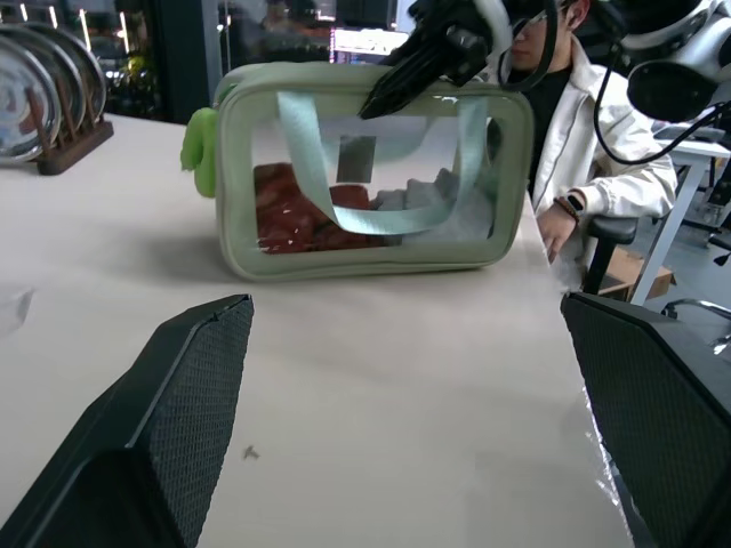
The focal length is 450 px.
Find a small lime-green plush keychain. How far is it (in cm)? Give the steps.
Pixel: (202, 150)
Opposite edges: (197, 189), (199, 109)
Size in pixels = √((199 − 197)² + (189 − 109)²) = 80 px
Physical size ≈ 6.2 cm
Distance = focal length × physical size ÷ size in pixels = 450 × 6.2 ÷ 80 = 34.9 cm
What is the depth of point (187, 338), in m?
0.072
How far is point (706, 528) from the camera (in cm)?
6.2
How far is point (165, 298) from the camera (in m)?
0.332
